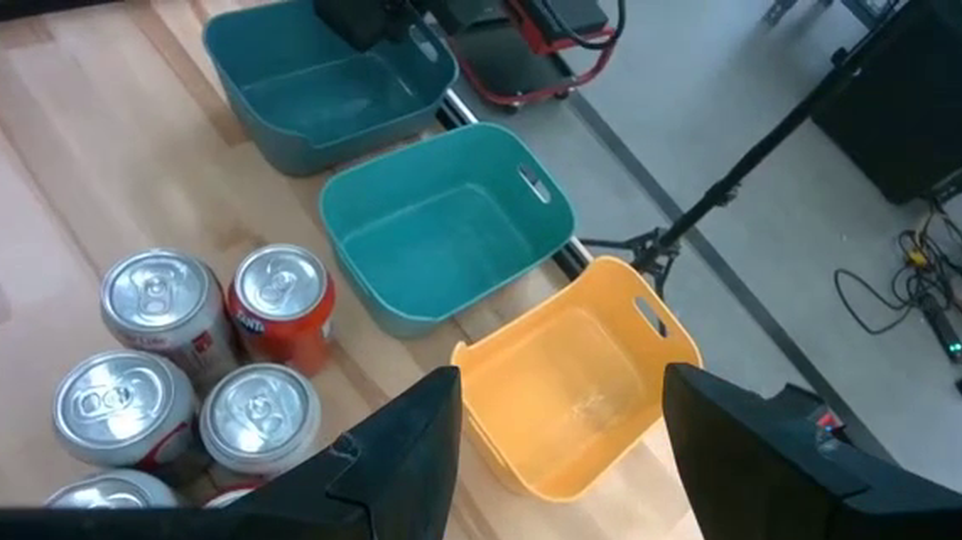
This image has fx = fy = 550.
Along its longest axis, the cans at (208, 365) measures 9 centimetres.
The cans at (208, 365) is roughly 6 centimetres across.
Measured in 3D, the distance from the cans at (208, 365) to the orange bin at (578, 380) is 31 centimetres.
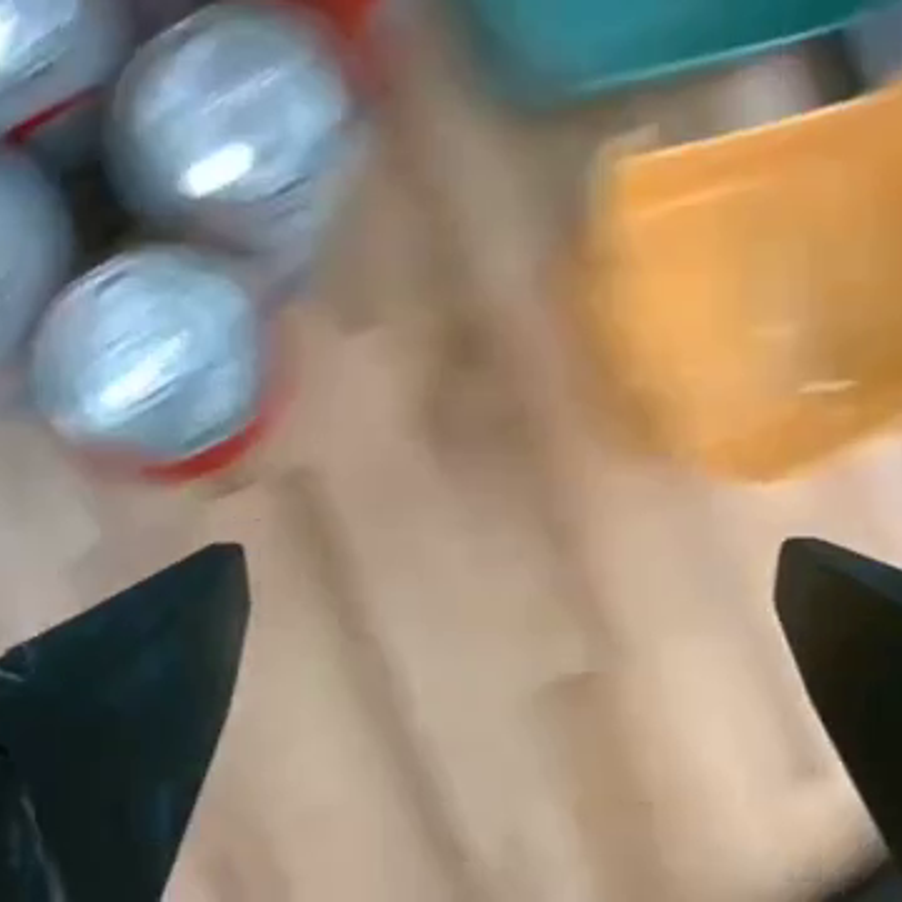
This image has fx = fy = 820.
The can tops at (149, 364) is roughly 6 centimetres across.
